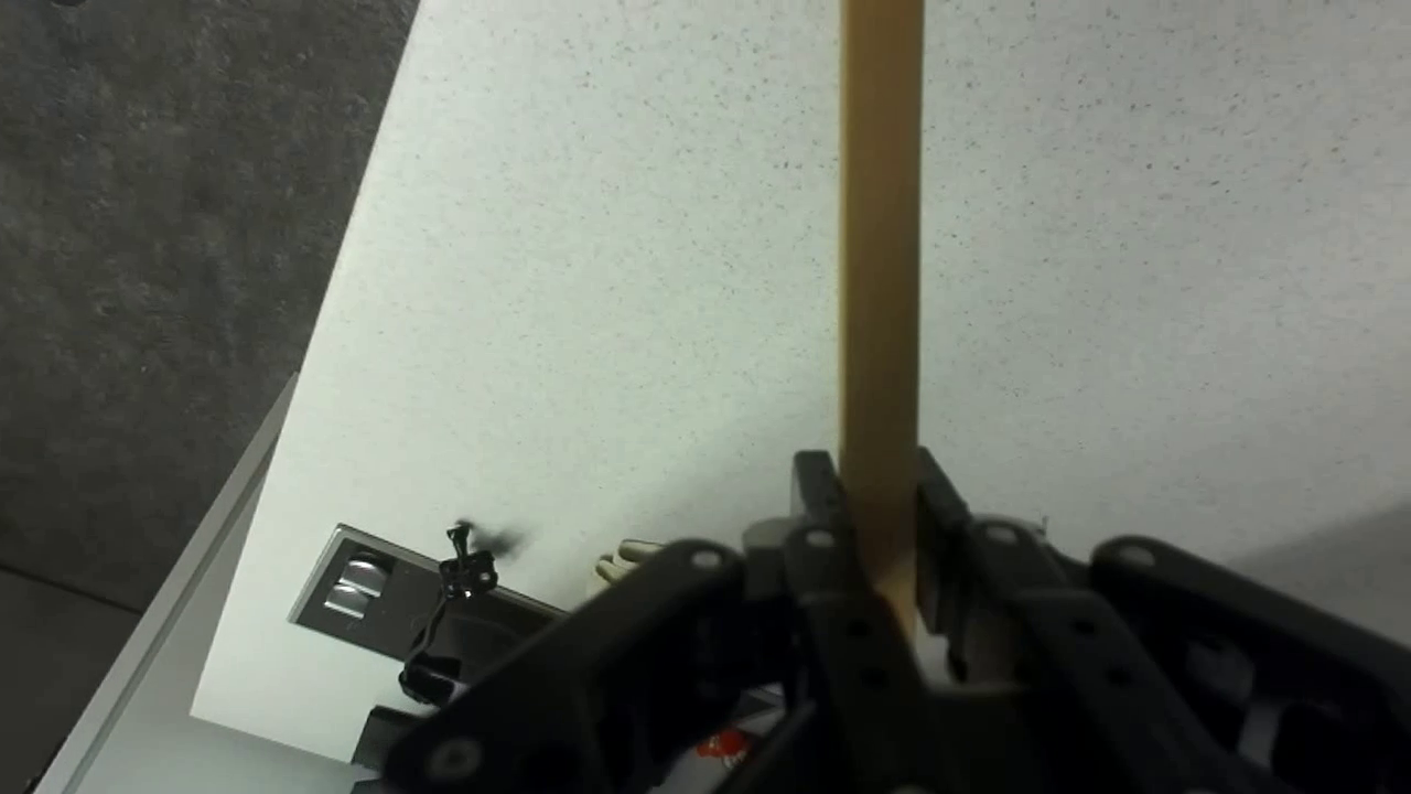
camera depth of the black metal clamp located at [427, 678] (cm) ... 99.4
